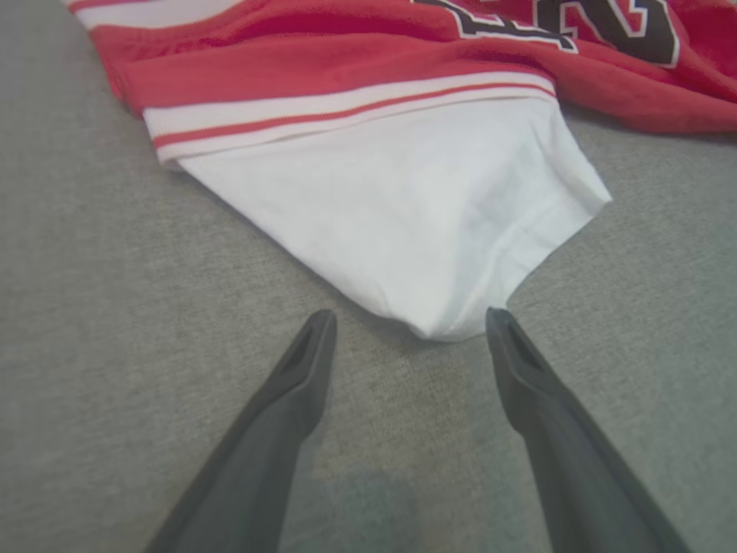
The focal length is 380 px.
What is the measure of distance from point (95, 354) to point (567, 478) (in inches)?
4.29

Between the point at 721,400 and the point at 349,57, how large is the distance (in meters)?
0.19

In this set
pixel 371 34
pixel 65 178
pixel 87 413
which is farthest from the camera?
pixel 371 34

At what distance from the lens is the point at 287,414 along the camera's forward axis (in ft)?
0.25

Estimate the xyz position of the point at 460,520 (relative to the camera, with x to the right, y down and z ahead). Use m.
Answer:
(0.023, 0.063, 0.091)

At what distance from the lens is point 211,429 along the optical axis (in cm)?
9.4

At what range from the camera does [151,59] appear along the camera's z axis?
136mm

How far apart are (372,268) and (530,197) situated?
0.221ft

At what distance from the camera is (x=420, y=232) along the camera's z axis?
10.8 cm

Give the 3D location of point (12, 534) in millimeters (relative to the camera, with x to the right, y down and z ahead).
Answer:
(-75, 54, 81)

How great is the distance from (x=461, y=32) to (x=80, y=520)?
209 mm

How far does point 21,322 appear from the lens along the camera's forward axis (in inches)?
3.97

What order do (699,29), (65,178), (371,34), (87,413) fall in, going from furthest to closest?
(699,29)
(371,34)
(65,178)
(87,413)

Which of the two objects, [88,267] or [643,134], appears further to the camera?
[643,134]

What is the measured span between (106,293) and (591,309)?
0.486 ft

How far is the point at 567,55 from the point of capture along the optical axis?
0.520 ft

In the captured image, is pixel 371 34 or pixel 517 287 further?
pixel 371 34

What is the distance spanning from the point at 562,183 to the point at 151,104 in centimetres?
14.0

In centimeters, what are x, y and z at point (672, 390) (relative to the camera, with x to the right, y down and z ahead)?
(10.5, 4.0, 11.5)

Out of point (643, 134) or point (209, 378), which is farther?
point (643, 134)

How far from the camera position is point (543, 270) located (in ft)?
0.42

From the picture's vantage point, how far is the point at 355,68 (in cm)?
15.1

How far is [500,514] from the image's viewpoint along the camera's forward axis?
0.09 metres
